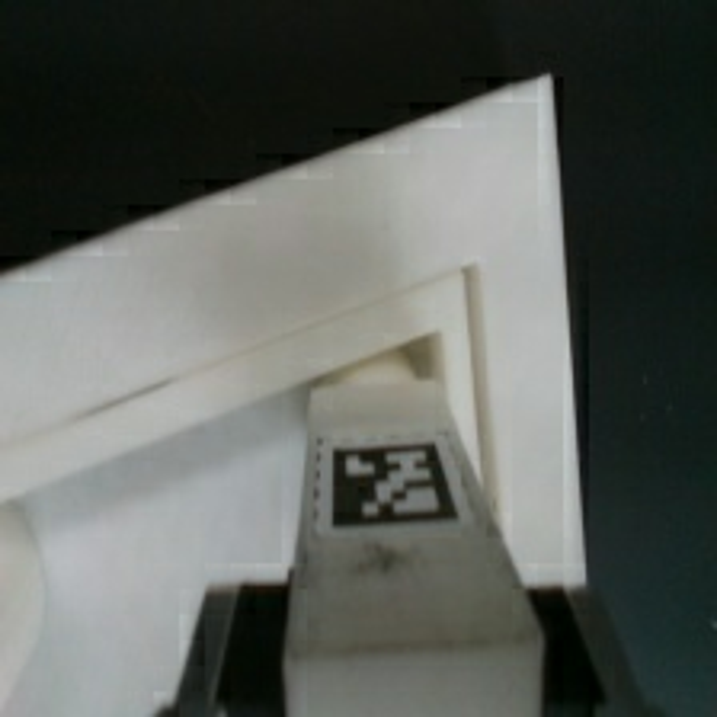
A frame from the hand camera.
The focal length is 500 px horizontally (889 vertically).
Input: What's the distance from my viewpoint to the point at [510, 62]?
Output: 5.6 inches
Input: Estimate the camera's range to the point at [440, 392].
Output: 4.8 inches
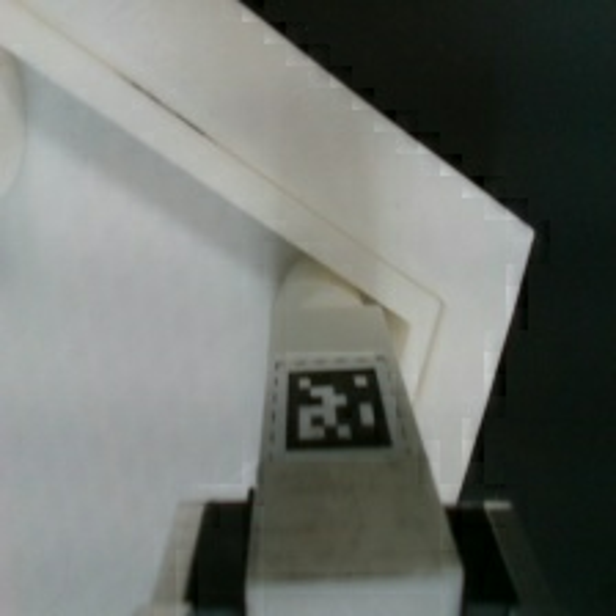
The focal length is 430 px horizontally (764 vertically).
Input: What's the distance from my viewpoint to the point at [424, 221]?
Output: 4.8 inches
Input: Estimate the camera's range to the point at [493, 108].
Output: 5.8 inches
